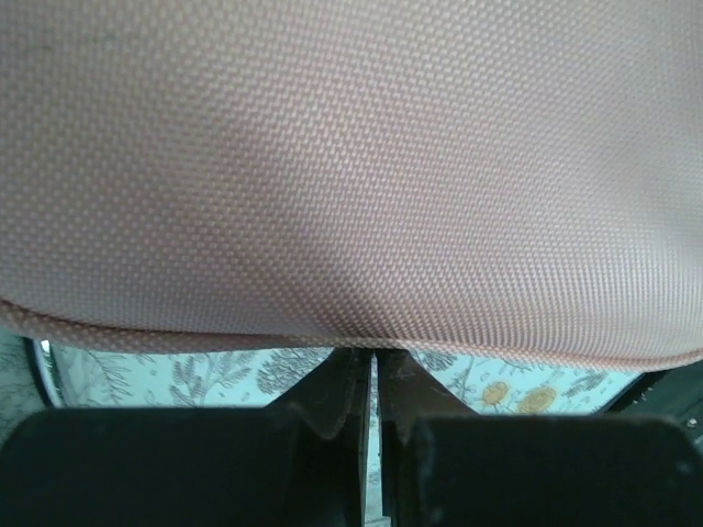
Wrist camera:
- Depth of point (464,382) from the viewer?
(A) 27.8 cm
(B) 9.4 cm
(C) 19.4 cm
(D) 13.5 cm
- A
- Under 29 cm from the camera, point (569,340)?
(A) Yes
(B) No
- A
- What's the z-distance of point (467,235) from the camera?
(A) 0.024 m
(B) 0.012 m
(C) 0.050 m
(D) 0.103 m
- D
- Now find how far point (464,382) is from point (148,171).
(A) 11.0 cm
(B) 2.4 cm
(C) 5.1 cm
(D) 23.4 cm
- D
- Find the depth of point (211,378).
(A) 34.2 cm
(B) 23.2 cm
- B
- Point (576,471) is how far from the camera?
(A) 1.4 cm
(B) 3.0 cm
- B
